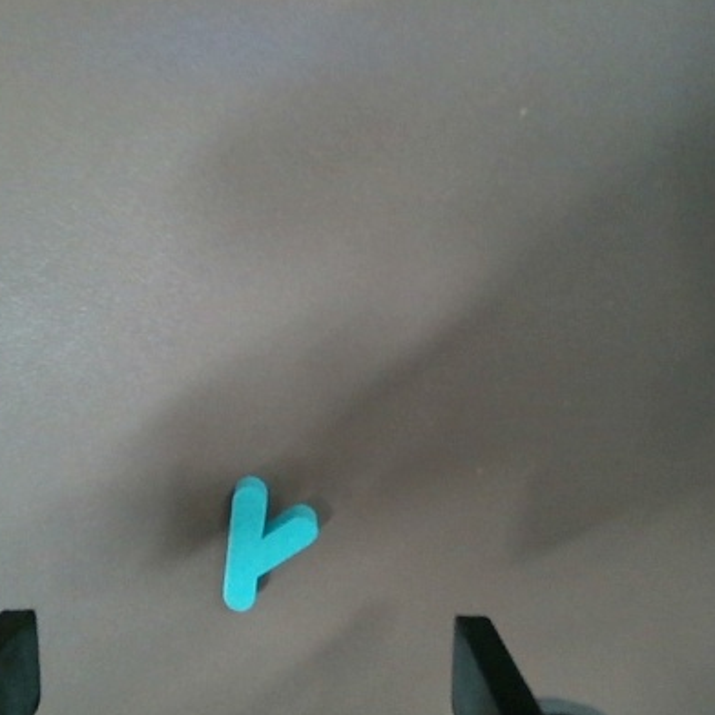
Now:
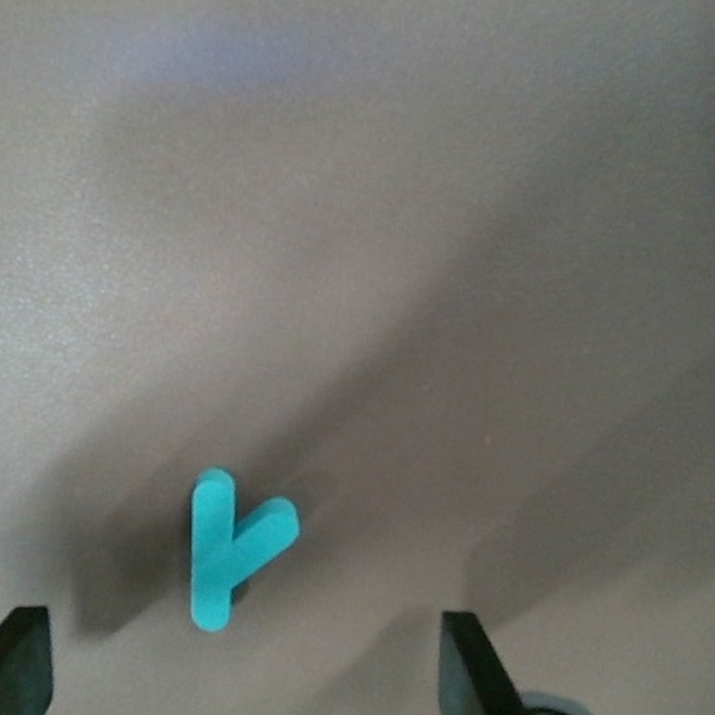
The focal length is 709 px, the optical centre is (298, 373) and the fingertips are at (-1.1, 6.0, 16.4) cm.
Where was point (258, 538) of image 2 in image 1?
[283, 537]
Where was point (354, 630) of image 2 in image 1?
[357, 618]
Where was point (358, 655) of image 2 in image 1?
[358, 639]
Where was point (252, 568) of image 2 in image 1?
[276, 561]
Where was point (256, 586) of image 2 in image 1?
[278, 575]
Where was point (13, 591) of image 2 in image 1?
[79, 565]
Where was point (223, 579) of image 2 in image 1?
[252, 568]
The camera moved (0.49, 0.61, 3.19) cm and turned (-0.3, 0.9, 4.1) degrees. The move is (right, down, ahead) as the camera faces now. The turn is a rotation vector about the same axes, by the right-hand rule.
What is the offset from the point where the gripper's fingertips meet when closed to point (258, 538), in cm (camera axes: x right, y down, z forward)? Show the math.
In image 1: (283, 537)
Lens distortion: small
Corrected for the turn = (283, 537) rotated by (0.3, -0.9, -4.1) degrees = (284, 534)
Parallax in x = 284 - 258 = 26 px
Pixels from centre = 284 - 298 = -14 px
Depth = (focal length * move right - pixels from centre * move ahead) / parallax = (709 * 0.49 - (-14) * 3.19) / 26 = (347.41 - (-44.66)) / 26 = 392.07 / 26 = 15.1 cm
Right of the camera = (x - centre x) * depth / focal length = (258 - 298) * 15.1 / 709 = -0.9 cm
Down from the camera = (y - centre y) * depth / focal length = (538 - 373) * 15.1 / 709 = 3.5 cm
Offset = (right, down, depth) - fingertips = (-0.9, 3.5, 15.1) - (-1.1, 6.0, 16.4) = (0.2, -2.5, -1.3) cm
Would closing now pinch that exact spot? no
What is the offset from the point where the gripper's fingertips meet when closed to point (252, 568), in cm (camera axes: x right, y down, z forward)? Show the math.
In image 1: (276, 561)
Lens distortion: small
Corrected for the turn = (276, 561) rotated by (0.3, -0.9, -4.1) degrees = (278, 559)
Parallax in x = 278 - 252 = 26 px
Pixels from centre = 278 - 298 = -20 px
Depth = (focal length * move right - pixels from centre * move ahead) / parallax = (709 * 0.49 - (-20) * 3.19) / 26 = (347.41 - (-63.8)) / 26 = 411.21 / 26 = 15.8 cm
Right of the camera = (x - centre x) * depth / focal length = (252 - 298) * 15.8 / 709 = -1.0 cm
Down from the camera = (y - centre y) * depth / focal length = (568 - 373) * 15.8 / 709 = 4.3 cm
Offset = (right, down, depth) - fingertips = (-1.0, 4.3, 15.8) - (-1.1, 6.0, 16.4) = (0.1, -1.7, -0.6) cm
Would closing now pinch that exact spot? maybe
